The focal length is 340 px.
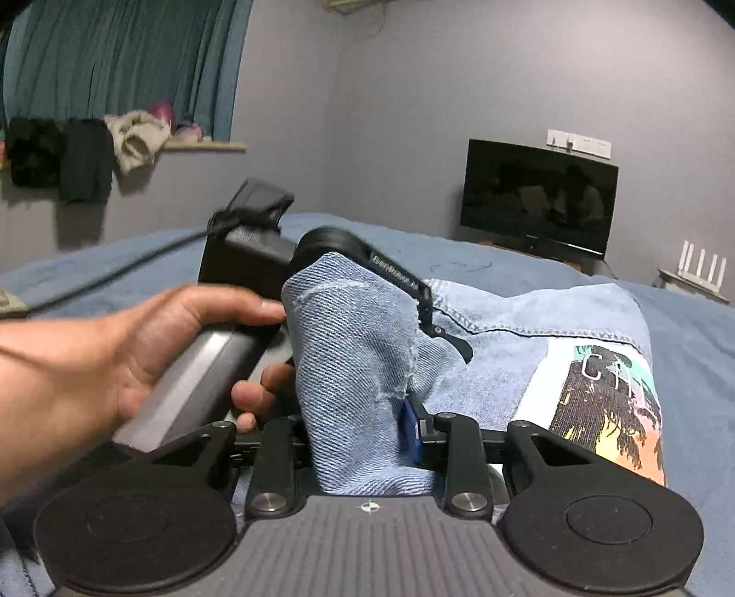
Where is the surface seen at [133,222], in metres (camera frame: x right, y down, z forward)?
(-1.350, -0.557, 1.513)

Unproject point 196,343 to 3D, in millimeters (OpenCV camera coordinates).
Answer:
(-93, 12, 163)

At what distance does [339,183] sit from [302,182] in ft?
0.898

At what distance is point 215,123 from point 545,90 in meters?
2.007

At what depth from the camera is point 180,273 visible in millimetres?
479

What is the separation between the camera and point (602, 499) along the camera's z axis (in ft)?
0.159

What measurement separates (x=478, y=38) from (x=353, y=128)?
3.721 ft

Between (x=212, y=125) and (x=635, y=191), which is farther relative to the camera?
(x=212, y=125)

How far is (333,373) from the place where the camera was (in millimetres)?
100

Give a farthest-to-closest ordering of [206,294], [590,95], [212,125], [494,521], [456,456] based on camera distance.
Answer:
[212,125] > [590,95] > [206,294] > [456,456] > [494,521]

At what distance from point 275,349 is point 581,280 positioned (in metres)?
0.748

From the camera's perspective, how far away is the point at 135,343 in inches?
5.49

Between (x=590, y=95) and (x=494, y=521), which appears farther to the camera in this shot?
(x=590, y=95)

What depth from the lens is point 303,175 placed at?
227.9 cm

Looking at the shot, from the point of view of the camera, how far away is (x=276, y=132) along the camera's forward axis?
201.0cm

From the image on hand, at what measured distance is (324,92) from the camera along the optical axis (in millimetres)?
2142

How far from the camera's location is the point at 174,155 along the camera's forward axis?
1.566 m

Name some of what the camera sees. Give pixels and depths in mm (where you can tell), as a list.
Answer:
- jeans (353, 367): 102 mm
- white printed T-shirt (602, 395)
- clothes (605, 314)
- dark monitor (537, 198): 1552 mm
- white router (698, 277)
